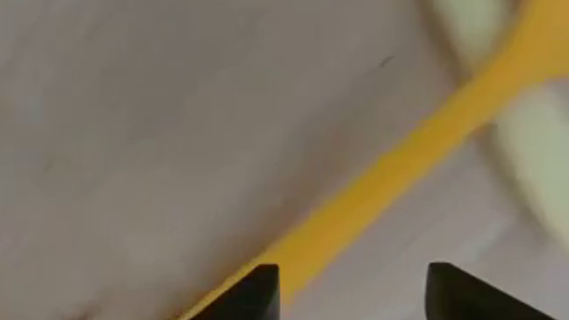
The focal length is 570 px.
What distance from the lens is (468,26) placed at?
0.440ft

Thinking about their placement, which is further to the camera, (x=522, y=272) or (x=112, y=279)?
(x=522, y=272)

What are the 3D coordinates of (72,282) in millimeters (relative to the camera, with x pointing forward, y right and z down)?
(137, -52, 30)

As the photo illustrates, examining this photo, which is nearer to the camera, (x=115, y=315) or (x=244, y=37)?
(x=244, y=37)

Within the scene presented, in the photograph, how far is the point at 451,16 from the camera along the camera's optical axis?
132 mm

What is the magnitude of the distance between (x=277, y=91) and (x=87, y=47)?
41 millimetres

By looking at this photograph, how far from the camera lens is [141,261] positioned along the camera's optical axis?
0.456 ft

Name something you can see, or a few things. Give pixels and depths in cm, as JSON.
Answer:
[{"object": "pale-handled knife", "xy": [550, 169], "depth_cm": 15.4}, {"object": "yellow spatula", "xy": [502, 65], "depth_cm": 13.9}]

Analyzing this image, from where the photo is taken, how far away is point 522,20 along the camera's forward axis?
0.135m

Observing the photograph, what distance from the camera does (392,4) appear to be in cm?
12.9

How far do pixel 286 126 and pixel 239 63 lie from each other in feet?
0.062

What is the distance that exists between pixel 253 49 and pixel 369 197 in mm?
49

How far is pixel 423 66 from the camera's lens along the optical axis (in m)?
0.137

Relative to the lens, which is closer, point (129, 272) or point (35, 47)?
point (35, 47)

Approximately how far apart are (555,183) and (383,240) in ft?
0.168

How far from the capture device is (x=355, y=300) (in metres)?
0.162

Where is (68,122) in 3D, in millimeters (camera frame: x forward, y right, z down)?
(121, -46, -8)

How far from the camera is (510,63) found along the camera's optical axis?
13.9 cm
